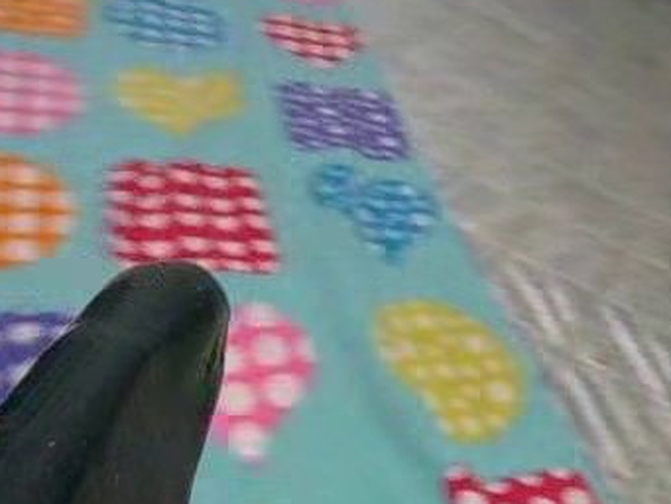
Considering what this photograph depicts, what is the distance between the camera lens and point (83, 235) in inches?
24.75

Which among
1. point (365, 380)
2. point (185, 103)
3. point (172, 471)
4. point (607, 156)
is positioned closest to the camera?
point (172, 471)

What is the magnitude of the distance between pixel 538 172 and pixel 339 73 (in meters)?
0.259

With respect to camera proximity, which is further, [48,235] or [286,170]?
[286,170]

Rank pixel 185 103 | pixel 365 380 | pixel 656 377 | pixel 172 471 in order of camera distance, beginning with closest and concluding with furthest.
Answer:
pixel 172 471
pixel 365 380
pixel 656 377
pixel 185 103

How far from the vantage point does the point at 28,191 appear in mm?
653

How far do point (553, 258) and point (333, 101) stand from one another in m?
0.302

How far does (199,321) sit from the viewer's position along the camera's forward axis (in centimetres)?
9.5

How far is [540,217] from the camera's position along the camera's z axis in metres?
0.822

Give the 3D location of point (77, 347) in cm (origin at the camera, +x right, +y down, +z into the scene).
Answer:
(-2.5, 0.9, 8.0)

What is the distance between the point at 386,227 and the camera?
0.734 m

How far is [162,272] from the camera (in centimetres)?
10.1

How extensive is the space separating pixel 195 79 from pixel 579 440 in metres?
0.526

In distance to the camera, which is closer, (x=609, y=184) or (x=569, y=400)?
(x=569, y=400)

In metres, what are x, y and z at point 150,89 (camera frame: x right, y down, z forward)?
(-0.180, -0.160, 0.812)

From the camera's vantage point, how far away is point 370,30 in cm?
107.2

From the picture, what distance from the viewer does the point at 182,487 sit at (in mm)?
92

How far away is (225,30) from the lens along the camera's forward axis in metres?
0.949

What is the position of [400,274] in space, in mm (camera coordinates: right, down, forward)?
(57, 20, 686)

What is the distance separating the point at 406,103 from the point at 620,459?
1.642 ft

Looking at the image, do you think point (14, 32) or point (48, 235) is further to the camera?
point (14, 32)

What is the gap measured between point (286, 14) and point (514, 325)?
0.551 m

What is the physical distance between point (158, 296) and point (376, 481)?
448mm
